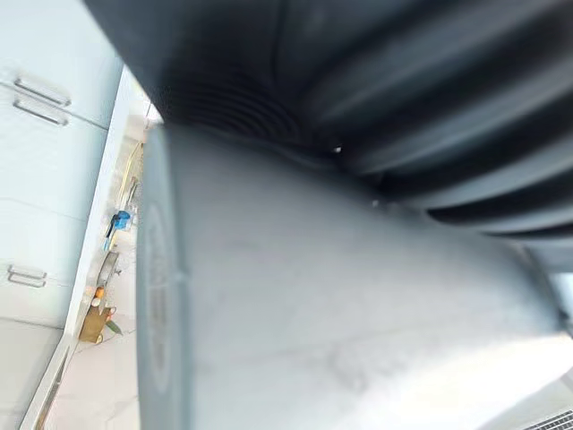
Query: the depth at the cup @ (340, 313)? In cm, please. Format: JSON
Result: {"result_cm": 5.9}
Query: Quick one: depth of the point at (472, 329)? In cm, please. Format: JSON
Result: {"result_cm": 7.1}
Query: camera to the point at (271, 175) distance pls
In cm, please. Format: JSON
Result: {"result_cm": 6.1}
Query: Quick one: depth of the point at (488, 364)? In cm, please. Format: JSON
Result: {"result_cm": 7.0}
